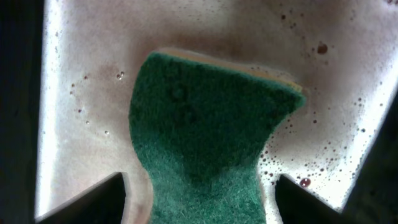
> you're the gripper. is the green scouring sponge @ (x=211, y=125) less than 50 millimeters from your fingertips?
Yes
